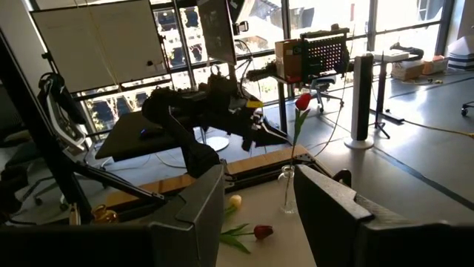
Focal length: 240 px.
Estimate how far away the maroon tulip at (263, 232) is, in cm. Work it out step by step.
Physical span ~ 4.7 cm
Opposite edges: (253, 232), (272, 232)
Apparent span = 272 - 253 = 19 px
Distance = focal length * physical span / apparent span = 240 * 4.7 / 19 = 59.4 cm
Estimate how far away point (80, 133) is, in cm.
249.6
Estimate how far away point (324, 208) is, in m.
0.076
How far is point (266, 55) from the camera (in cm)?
362.5
